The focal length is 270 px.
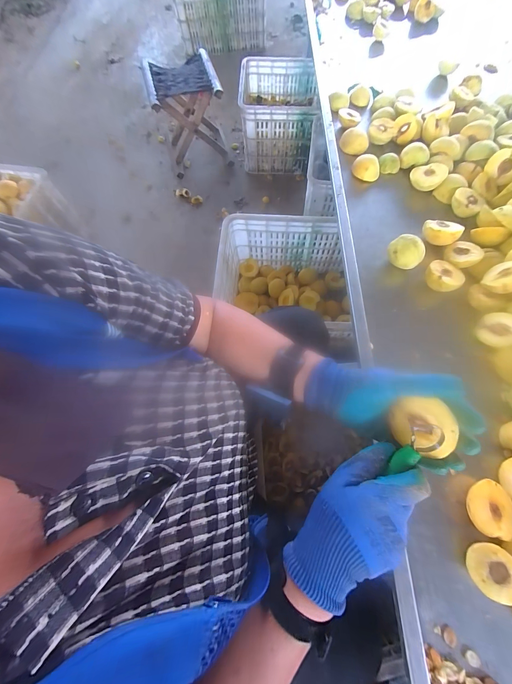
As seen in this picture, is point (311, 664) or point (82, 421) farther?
point (311, 664)

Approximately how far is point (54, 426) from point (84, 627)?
0.12m

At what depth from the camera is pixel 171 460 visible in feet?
0.75

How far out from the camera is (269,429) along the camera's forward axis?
23.36 inches

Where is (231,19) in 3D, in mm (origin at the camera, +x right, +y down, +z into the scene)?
(-136, -1951, 1511)

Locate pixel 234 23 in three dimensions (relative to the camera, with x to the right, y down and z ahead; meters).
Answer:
(-0.119, -1.930, 1.513)

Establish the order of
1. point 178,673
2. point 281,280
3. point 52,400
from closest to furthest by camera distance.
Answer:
1. point 52,400
2. point 178,673
3. point 281,280

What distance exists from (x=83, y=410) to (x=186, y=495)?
0.390ft

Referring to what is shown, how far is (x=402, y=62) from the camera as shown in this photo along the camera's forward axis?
935 mm

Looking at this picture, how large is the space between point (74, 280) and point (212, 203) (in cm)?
113.0

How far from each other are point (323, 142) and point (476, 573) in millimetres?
1309

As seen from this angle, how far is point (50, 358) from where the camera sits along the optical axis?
0.571ft

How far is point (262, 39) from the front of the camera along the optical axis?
5.169 feet

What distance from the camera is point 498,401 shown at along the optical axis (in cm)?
45.7

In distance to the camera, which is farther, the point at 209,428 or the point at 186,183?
the point at 186,183

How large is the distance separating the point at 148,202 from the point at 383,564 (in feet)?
4.72

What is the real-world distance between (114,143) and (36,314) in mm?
1714

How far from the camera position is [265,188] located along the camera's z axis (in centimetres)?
116.4

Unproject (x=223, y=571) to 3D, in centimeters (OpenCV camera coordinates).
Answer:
(-2.6, 20.1, 25.1)

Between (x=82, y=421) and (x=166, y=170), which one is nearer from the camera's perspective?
(x=82, y=421)

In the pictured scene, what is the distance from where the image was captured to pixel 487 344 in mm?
479

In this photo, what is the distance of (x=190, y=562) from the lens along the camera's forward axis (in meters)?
0.23

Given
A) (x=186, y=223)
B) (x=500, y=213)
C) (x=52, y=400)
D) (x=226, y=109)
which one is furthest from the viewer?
(x=226, y=109)
